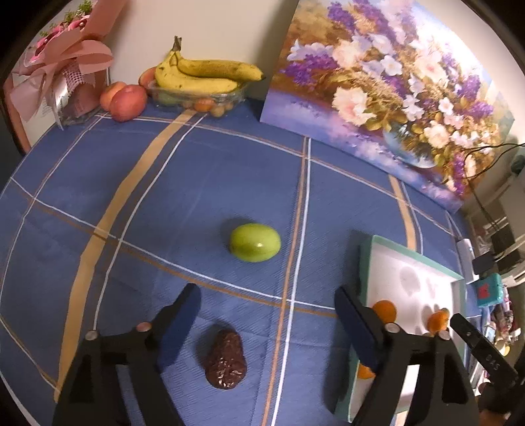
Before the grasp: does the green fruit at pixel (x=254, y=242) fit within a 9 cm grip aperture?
yes
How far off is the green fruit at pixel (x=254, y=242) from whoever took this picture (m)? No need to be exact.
around 0.19 m
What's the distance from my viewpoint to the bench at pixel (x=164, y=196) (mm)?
around 219 mm
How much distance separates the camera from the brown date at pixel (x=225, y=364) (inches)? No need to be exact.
around 5 in
